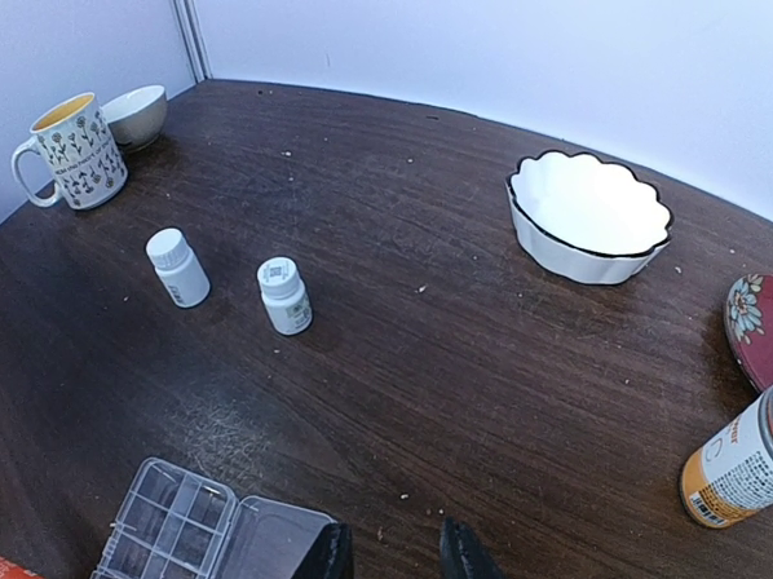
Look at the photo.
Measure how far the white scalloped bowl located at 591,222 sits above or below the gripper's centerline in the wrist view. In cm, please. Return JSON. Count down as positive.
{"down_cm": -1.4}
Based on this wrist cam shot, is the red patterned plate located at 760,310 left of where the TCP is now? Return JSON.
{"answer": false}
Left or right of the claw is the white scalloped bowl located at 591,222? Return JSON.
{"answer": "right"}
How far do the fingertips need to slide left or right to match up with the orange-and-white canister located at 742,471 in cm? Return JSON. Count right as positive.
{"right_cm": 16.8}
